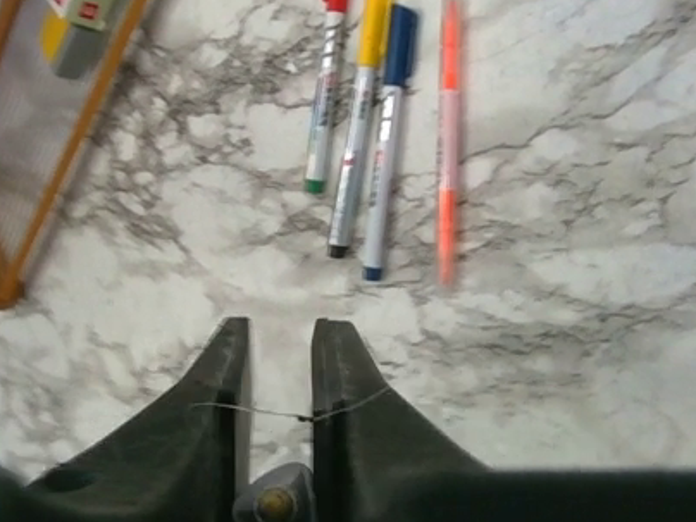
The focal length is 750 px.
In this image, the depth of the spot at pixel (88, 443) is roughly 23 inches.
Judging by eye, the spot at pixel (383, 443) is 3 inches from the camera.
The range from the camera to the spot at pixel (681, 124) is 12 inches.
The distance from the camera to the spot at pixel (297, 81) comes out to 17 inches.
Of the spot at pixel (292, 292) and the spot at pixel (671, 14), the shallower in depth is the spot at pixel (671, 14).
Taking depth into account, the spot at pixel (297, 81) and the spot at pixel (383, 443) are 15 inches apart.
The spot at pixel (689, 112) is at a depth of 12 inches.
